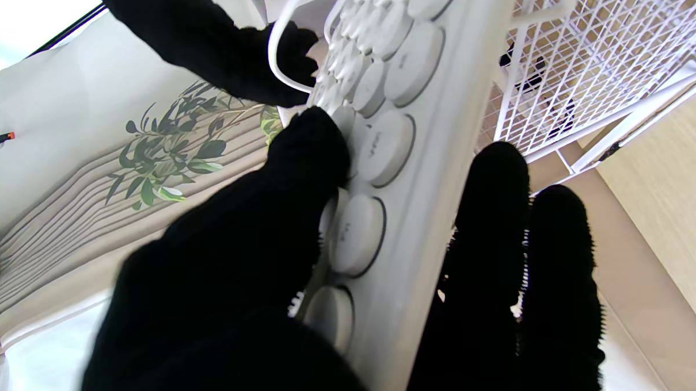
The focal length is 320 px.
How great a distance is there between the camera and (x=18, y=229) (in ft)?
2.427

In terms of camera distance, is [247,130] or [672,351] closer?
[672,351]

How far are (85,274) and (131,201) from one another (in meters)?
0.152

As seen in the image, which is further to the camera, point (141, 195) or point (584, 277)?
point (141, 195)

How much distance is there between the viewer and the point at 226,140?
0.560m

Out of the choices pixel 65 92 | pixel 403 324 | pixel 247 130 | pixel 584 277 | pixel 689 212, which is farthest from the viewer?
pixel 65 92

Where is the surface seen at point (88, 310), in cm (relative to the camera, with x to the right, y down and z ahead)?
(-44.4, 19.8, 54.7)

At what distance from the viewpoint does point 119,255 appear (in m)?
0.569

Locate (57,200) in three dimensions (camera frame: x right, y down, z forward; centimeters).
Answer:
(-64.9, 1.3, 71.6)

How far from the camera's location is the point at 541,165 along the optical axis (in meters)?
0.438

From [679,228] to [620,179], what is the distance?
0.078 metres

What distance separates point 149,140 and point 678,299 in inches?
34.75

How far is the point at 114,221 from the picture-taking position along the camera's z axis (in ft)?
2.005

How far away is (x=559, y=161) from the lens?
0.423 metres

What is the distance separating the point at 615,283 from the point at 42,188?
1.132 metres

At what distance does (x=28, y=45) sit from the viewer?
1.142 meters

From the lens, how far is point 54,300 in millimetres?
594

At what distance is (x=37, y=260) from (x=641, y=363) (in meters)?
1.040

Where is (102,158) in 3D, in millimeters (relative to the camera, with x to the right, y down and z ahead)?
(-541, -82, 708)

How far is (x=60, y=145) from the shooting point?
806mm

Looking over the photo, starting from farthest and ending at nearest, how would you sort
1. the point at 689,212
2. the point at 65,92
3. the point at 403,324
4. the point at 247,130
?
the point at 65,92
the point at 247,130
the point at 689,212
the point at 403,324

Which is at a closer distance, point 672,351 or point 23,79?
point 672,351

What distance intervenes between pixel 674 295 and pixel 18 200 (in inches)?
49.93
